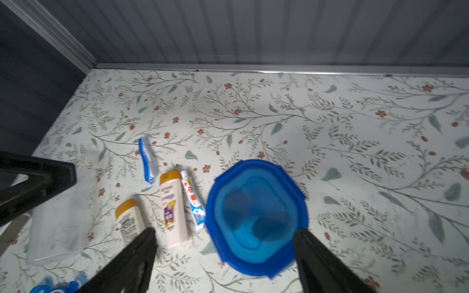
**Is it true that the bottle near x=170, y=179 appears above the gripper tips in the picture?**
Yes

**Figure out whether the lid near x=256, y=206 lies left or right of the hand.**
Right

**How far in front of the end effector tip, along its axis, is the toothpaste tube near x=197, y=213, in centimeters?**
Approximately 14.4 centimeters

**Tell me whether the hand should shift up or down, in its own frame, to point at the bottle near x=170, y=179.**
Down

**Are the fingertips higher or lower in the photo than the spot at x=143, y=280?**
Higher

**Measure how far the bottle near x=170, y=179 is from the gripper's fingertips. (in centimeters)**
Approximately 23.8 centimeters

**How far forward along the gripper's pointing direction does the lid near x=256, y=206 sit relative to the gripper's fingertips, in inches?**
Approximately 1.7 inches

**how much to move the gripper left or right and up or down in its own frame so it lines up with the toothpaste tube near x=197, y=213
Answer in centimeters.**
Left 5.3 centimeters and down 14.1 centimeters

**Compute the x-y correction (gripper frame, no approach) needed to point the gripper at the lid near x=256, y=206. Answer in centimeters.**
Right 2.5 centimeters and down 2.3 centimeters

